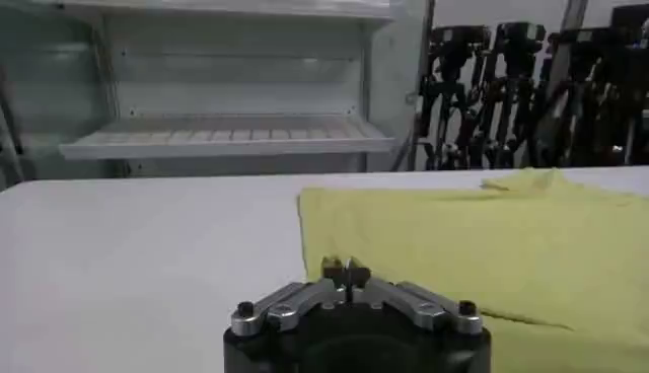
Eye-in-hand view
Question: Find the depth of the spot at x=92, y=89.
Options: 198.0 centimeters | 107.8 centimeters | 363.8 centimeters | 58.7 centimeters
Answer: 107.8 centimeters

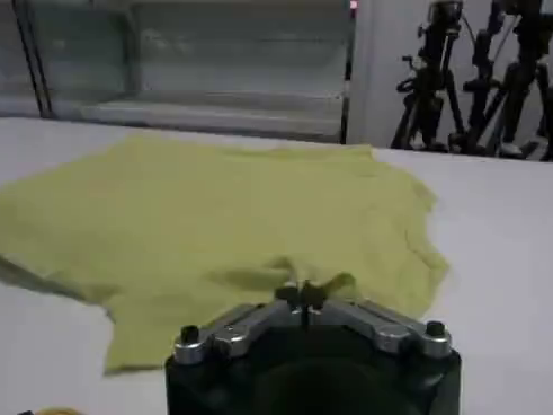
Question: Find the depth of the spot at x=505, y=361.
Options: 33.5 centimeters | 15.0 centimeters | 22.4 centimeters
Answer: 22.4 centimeters

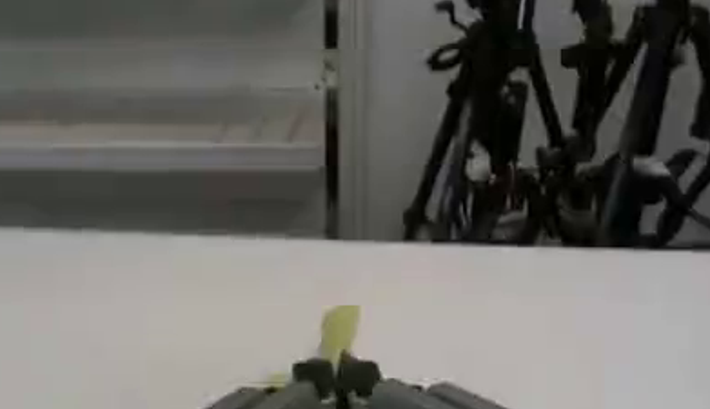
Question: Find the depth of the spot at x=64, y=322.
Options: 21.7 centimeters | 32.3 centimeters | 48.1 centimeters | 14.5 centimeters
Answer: 32.3 centimeters

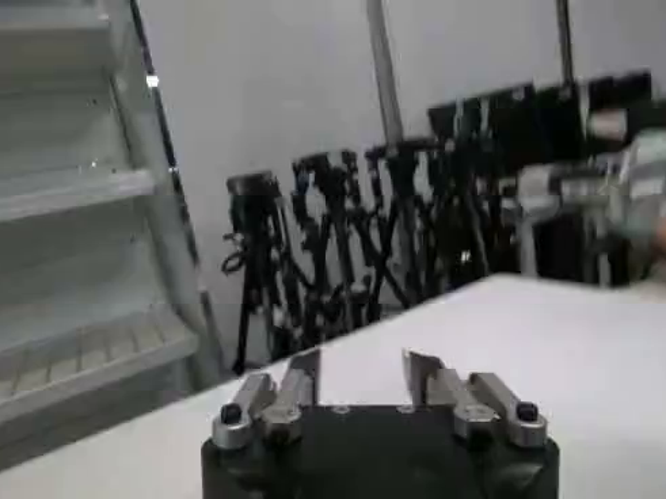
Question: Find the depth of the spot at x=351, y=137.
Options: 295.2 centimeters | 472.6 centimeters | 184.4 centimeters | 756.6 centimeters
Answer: 184.4 centimeters

